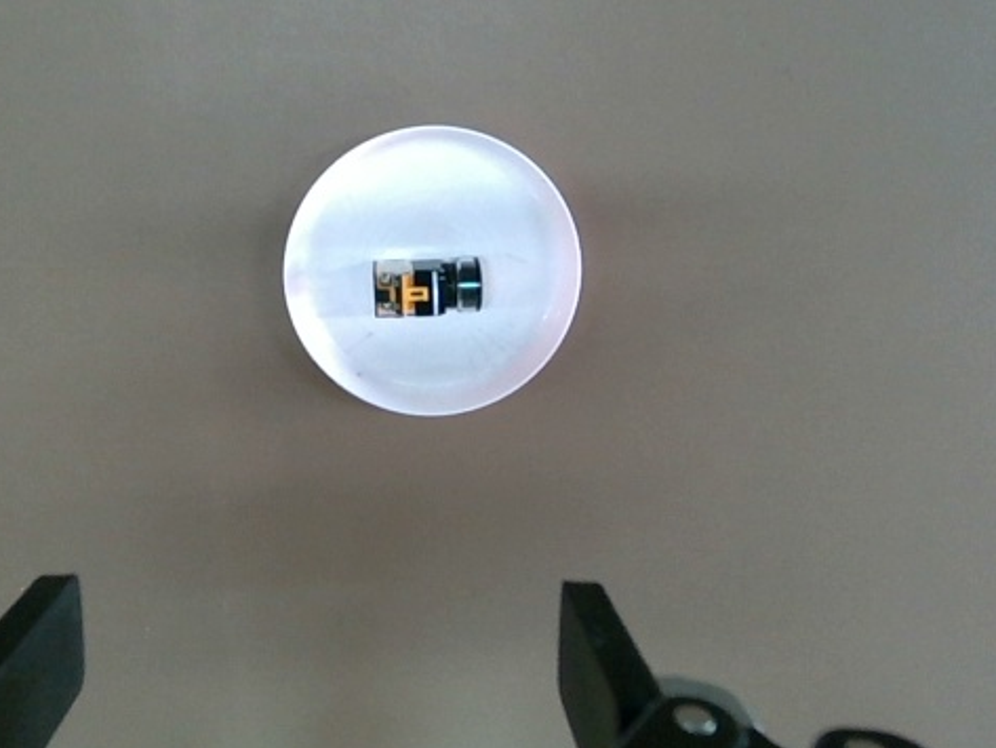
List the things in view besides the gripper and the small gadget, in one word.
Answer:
Plate
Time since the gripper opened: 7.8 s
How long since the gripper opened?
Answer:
7.8 seconds
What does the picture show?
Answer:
A small black and orange object lies on a round white plate on a plain brownish-grey surface, with dark gripper fingers at the bottom edge.
What distance is the plate at (356, 361) from the robot's fingertips in millimetres?
Answer:
376 mm
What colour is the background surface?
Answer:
The surface is brownish-grey.
